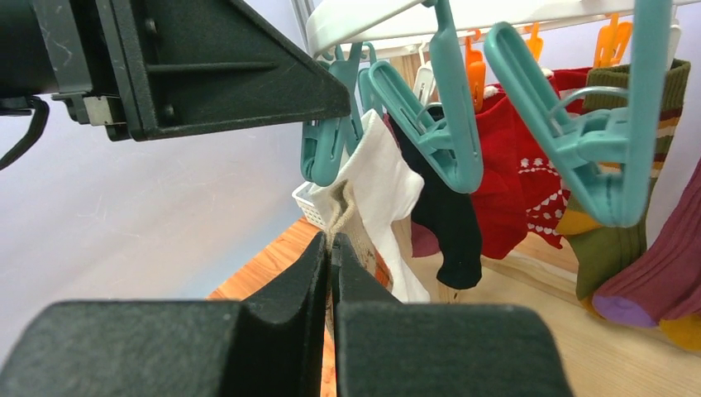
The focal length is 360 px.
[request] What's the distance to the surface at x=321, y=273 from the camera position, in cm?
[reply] Depth: 10.2 cm.
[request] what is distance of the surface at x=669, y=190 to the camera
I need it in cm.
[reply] Roughly 35.9 cm.
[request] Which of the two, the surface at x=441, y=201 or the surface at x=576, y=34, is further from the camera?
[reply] The surface at x=576, y=34 is the farther one.
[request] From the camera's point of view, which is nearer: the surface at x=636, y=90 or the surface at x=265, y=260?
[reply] The surface at x=636, y=90 is closest.
